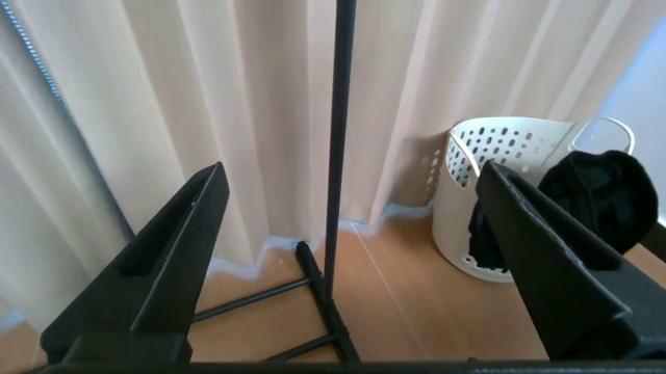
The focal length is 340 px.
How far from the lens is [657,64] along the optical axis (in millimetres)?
935

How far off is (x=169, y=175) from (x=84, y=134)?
0.185 metres

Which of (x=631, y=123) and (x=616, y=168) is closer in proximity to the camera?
(x=616, y=168)

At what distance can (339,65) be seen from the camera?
425 mm

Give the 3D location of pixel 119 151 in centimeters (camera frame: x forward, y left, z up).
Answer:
(58.3, 35.9, 6.1)

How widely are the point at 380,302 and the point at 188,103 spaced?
0.664 metres

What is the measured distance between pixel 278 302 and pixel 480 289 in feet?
1.811

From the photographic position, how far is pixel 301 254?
975mm

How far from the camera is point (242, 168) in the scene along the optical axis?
75.3cm

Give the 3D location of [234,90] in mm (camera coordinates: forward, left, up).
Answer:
(649, 178, 182)

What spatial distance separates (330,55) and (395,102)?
0.616ft

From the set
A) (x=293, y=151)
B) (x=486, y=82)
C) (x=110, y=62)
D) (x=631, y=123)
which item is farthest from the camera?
(x=631, y=123)

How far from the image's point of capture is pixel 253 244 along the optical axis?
0.900 meters

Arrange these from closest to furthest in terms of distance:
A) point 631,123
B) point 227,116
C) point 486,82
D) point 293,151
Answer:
point 227,116 → point 293,151 → point 486,82 → point 631,123

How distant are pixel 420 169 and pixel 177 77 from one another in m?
0.697

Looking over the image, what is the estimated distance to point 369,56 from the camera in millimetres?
704

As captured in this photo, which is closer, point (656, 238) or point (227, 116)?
point (227, 116)

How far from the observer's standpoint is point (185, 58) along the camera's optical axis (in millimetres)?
522

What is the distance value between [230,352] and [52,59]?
667 millimetres

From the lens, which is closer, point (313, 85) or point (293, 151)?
point (313, 85)

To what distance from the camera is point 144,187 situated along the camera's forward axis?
65.6cm

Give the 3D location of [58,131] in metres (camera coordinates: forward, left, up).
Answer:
(0.517, 0.411, 0.084)

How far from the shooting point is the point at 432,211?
1125 mm
